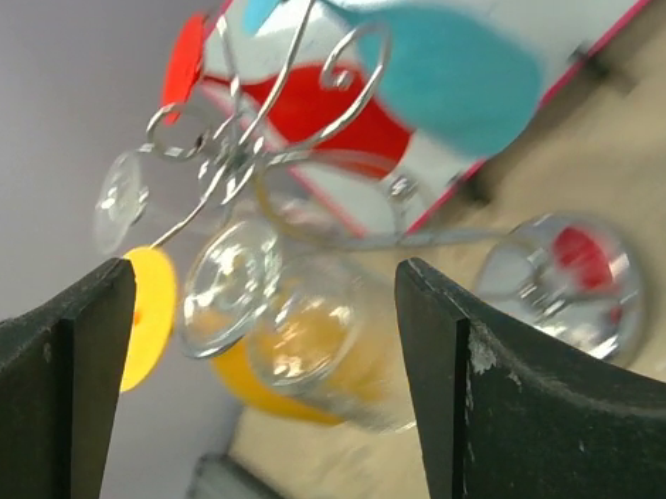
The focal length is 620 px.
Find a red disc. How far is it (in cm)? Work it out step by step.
Pixel: (186, 60)
Endpoints: (175, 103), (198, 13)
Size in the image = sqrt((198 - 175)^2 + (103 - 13)^2) = 93 px
True size ≈ 5.9 cm
Depth = focal length * true size / size in the image = 620 * 5.9 / 93 = 39.3 cm
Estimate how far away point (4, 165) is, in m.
0.693
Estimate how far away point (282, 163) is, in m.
0.332
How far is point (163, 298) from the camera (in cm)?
29.8
